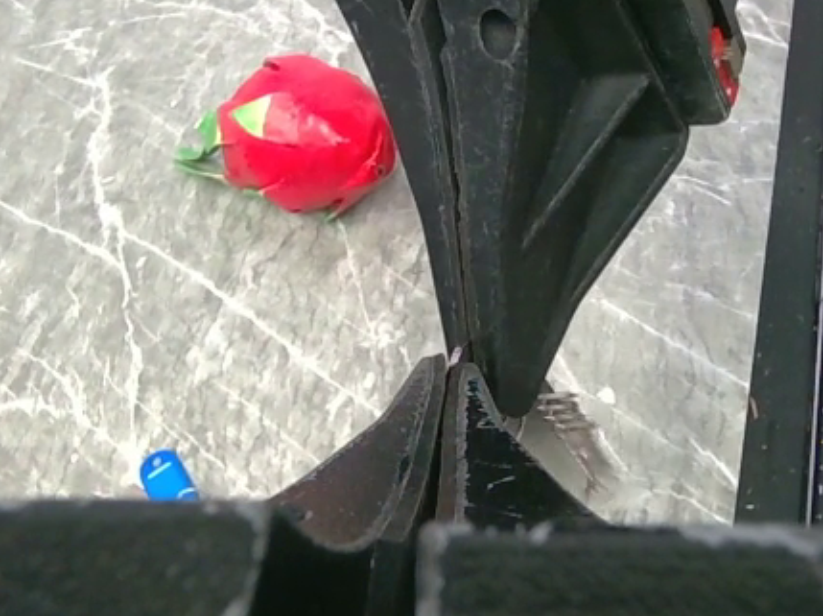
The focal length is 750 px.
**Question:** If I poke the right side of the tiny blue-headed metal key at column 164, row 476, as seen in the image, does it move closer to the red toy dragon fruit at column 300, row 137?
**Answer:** No.

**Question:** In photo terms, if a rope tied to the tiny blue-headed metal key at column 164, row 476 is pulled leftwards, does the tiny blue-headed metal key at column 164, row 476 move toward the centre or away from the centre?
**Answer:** Away from the centre.

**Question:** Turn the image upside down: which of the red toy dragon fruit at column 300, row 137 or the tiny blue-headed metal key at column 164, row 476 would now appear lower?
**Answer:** The red toy dragon fruit.

